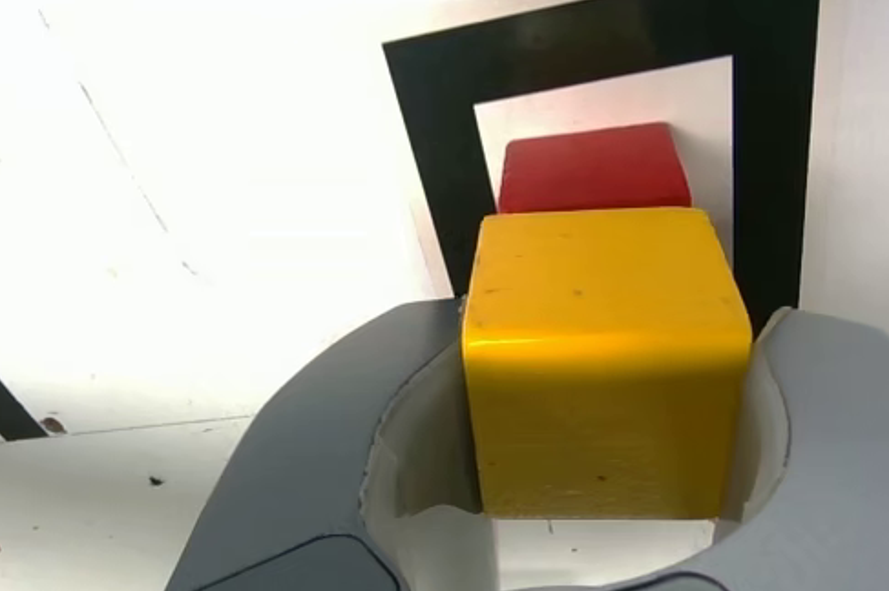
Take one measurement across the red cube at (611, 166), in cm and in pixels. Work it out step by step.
Real size ≈ 3.9 cm
Edge pixels: (502, 173), (681, 163)
Apparent size = √((681 - 502)² + (173 - 163)²) = 179 px
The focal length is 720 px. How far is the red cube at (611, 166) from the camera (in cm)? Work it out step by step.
Distance from the camera = focal length × real size / apparent size = 720 × 3.9 / 179 = 15.7 cm
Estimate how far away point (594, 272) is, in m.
0.11
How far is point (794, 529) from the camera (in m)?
0.07
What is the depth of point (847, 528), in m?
0.07
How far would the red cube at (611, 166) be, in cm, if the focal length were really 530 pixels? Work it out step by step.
Distance from the camera = focal length × real size / apparent size = 530 × 3.9 / 179 = 11.5 cm
